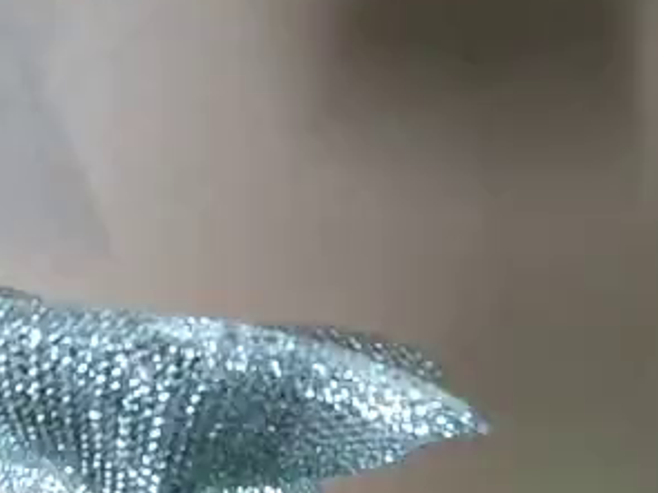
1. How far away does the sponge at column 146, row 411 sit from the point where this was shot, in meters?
0.125m.
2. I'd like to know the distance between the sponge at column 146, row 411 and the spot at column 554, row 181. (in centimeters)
15.7cm.
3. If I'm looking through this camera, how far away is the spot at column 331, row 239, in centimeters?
26.4cm.
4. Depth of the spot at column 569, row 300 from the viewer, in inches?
10.9in.
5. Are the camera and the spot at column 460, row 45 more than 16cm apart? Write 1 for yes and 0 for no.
1
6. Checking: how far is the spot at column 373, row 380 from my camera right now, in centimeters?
13.3cm.
